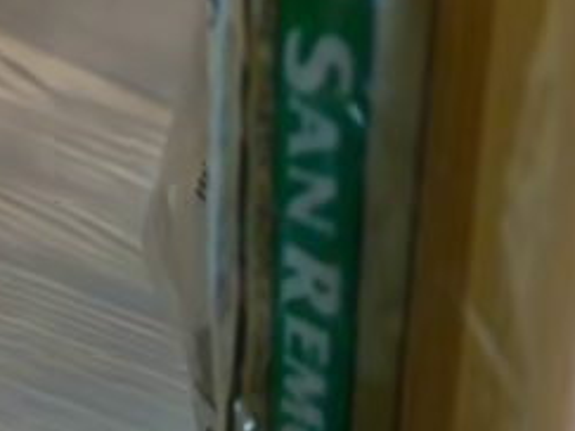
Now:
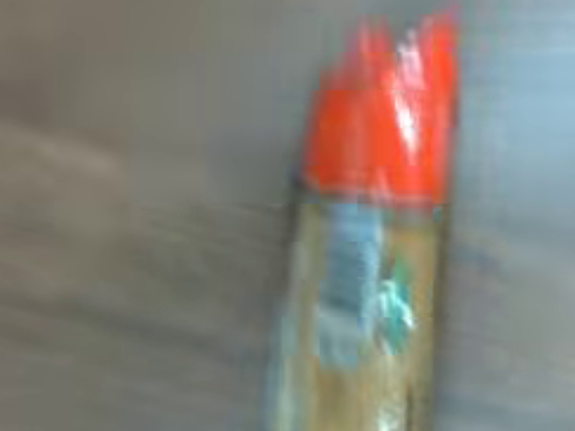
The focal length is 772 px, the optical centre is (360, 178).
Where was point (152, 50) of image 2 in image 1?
out of view
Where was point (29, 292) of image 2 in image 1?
out of view
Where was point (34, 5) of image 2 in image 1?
out of view
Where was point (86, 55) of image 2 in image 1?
out of view
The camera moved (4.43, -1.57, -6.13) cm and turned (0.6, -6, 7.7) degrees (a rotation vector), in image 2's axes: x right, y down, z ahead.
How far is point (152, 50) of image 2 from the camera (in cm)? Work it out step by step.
In image 1: out of view, so can't triangulate
Depth by eye ~ 34.6 cm
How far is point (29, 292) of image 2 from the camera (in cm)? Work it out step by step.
In image 1: out of view, so can't triangulate
Depth by eye ~ 35.5 cm
